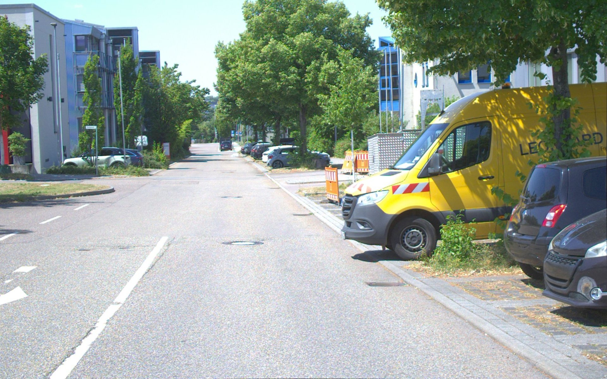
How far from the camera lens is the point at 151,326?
423 inches

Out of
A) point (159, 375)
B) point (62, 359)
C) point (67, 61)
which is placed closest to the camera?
point (159, 375)

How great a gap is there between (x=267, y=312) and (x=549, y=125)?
6942 mm

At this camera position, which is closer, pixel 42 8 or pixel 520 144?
pixel 520 144

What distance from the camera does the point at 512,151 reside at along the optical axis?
16.6 m

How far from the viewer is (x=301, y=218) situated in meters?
28.0

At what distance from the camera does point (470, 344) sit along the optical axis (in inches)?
371

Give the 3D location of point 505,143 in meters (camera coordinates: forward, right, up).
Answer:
(16.56, 3.12, 0.64)

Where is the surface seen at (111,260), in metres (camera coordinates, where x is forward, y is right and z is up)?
(17.89, -3.14, -1.23)

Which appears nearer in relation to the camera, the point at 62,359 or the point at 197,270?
the point at 62,359

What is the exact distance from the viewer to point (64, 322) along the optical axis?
1109 centimetres

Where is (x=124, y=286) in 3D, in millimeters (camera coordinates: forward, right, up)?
(14253, -2325, -1317)

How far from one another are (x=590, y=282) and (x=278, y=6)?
54.9m

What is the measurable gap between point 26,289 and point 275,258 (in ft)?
16.4

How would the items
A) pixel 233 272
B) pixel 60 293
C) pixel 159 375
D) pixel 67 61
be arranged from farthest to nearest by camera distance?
pixel 67 61, pixel 233 272, pixel 60 293, pixel 159 375

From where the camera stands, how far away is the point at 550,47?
1591 centimetres

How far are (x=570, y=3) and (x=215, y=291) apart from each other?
19.6 ft

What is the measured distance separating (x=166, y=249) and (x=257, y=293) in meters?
6.97

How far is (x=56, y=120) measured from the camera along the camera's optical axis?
6438 cm

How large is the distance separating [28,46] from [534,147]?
45.2 meters

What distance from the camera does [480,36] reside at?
14058mm

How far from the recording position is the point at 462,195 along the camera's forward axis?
1652 cm

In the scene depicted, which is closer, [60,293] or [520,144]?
[60,293]
